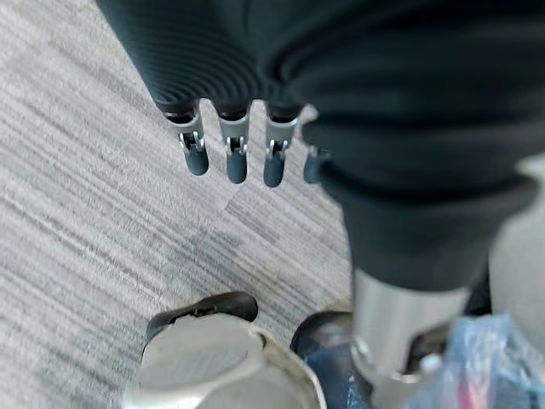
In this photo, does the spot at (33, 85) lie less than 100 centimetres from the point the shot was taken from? yes
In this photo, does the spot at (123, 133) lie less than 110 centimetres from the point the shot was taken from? yes
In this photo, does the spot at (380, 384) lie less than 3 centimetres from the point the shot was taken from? no
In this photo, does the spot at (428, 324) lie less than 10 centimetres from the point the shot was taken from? yes
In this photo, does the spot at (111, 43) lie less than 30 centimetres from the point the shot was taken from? no
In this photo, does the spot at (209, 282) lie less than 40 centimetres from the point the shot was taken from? no
